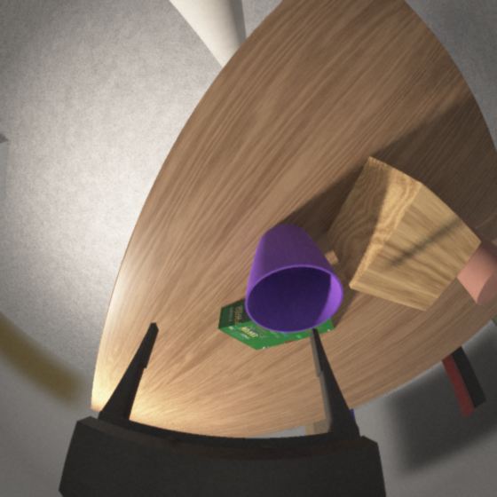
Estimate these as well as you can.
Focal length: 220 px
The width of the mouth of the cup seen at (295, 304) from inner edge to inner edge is 0.061 m.
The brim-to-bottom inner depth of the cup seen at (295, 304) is 0.057 m.
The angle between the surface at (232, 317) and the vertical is 0°.
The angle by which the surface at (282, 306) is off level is 83°.
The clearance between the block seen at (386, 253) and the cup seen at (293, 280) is 0.005 m.
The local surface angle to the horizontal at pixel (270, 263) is 85°.
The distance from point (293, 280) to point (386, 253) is 0.092 m.
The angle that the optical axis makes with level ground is 56°.
